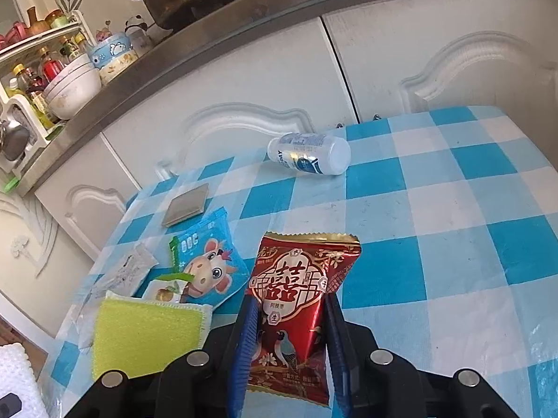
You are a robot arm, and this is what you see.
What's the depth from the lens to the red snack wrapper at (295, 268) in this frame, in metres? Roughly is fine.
0.12 m.
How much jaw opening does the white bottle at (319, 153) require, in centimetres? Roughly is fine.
4 cm.
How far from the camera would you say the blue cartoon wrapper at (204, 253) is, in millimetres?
256 mm.
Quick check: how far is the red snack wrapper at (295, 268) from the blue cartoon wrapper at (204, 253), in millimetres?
158 mm.
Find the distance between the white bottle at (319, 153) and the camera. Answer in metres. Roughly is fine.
0.27 m.
